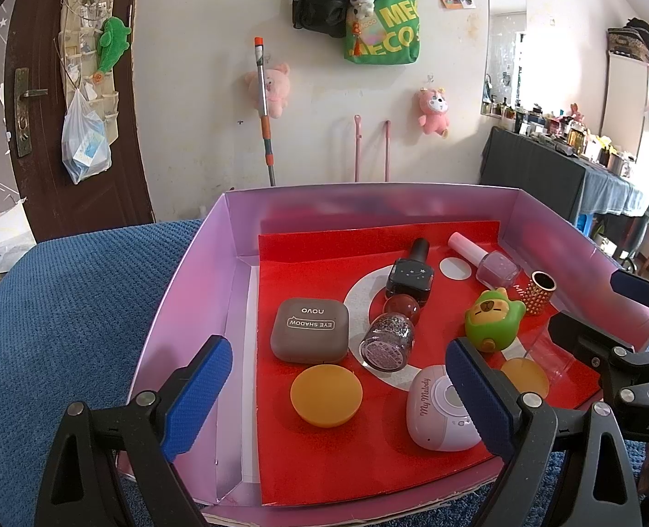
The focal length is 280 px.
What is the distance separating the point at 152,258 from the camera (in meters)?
0.27

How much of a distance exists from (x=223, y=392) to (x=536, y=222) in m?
0.32

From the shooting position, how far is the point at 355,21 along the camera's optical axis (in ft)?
2.56

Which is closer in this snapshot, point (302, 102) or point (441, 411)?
point (441, 411)

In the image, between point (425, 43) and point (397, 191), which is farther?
point (425, 43)

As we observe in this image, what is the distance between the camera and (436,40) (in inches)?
37.70

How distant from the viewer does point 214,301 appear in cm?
18.6

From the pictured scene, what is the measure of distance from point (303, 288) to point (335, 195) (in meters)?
0.09

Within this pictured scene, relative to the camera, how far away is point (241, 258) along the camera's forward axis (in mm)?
261

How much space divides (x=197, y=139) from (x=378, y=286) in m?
1.25

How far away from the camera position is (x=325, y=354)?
0.17m

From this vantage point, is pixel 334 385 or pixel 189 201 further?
pixel 189 201

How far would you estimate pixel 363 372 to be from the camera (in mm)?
167

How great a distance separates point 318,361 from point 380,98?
4.228 ft

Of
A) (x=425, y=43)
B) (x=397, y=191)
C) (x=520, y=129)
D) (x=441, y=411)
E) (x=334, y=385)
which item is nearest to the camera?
(x=441, y=411)

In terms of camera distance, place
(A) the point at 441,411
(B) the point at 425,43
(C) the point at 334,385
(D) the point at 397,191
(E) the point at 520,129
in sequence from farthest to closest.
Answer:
(E) the point at 520,129
(B) the point at 425,43
(D) the point at 397,191
(C) the point at 334,385
(A) the point at 441,411

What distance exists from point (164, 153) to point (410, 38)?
1.22 meters

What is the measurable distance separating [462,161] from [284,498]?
5.300 feet

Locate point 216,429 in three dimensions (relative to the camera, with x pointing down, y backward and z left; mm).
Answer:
(93, -131, 62)

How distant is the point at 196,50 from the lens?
34.74 inches

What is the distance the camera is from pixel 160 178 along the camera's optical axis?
1.21 meters

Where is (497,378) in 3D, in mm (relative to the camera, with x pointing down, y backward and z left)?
(38, -74, -56)

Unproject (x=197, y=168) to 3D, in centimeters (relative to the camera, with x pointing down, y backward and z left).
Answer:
(-45.5, -122.1, 61.9)
